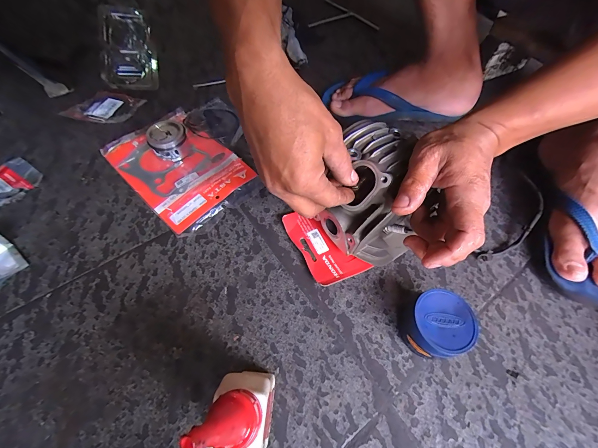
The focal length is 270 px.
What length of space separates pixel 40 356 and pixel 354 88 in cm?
53.5

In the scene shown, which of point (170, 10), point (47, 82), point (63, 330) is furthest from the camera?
point (170, 10)

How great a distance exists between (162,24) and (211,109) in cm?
35.4

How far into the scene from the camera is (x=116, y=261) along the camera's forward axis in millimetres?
327

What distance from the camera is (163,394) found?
0.259 meters

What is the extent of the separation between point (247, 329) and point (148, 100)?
1.407 ft

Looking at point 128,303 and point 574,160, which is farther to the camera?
point 574,160

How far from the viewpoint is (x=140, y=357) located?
0.899 ft

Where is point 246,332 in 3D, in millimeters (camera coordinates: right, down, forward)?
(-55, 115, 291)

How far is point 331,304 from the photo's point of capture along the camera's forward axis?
309 millimetres

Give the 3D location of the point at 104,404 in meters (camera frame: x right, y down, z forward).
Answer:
(-0.179, 0.166, 0.253)

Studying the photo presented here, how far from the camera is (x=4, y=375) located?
26.2 centimetres

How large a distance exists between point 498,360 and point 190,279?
0.342m

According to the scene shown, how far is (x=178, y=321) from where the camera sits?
0.964 feet

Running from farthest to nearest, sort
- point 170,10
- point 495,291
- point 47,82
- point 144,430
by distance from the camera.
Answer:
point 170,10, point 47,82, point 495,291, point 144,430

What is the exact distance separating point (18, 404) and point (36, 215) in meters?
0.220

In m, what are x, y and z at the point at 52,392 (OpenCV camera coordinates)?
(-0.230, 0.157, 0.256)

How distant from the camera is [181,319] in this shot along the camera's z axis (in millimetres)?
295

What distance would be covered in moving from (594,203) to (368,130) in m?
0.284

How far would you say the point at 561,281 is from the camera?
1.043 feet

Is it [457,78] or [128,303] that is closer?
[128,303]

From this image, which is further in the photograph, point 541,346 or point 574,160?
point 574,160

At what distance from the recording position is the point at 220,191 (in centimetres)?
37.7
